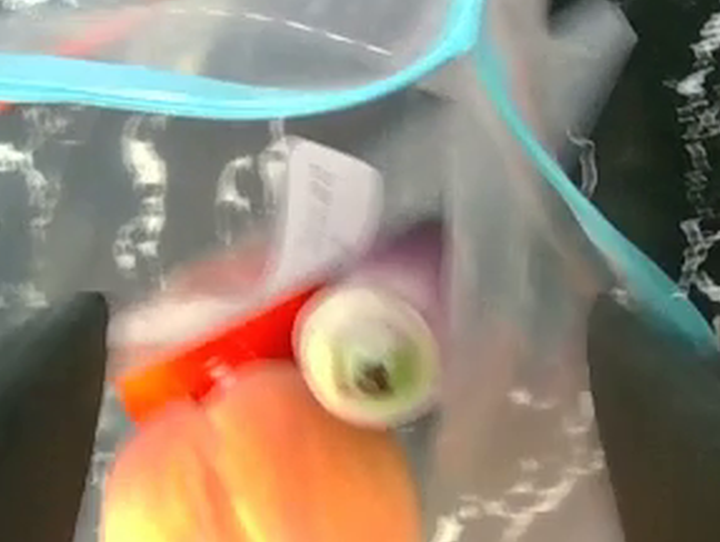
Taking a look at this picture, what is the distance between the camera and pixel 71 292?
17.37 inches

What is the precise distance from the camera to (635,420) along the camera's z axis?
0.425ft

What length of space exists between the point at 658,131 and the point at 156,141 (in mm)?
211

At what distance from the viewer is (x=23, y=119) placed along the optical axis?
45.1cm

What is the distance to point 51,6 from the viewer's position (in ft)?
1.471

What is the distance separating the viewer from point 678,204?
0.360m

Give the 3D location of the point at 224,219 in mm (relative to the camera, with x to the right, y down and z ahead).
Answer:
(-58, -22, 418)

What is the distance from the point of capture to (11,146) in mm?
453

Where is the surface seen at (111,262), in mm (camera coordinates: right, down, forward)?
(-110, -4, 435)

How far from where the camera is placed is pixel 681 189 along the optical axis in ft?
1.179

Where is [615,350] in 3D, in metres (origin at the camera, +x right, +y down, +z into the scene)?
(0.036, 0.011, 0.139)

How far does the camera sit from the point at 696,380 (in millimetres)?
109

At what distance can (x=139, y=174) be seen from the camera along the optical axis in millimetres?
431
